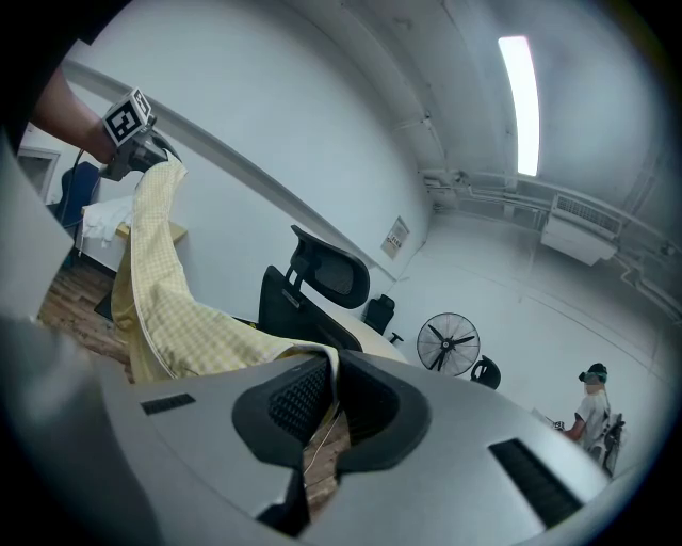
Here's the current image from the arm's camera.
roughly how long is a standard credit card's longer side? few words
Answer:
About 8.6 cm
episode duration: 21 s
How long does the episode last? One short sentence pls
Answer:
The episode lasts 21 seconds.
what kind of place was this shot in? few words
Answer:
An indoor office or workshop room
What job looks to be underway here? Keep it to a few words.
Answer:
Handling or folding a cloth
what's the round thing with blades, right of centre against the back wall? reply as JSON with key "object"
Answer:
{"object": "fan"}
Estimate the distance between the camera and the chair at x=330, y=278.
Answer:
46 centimetres.
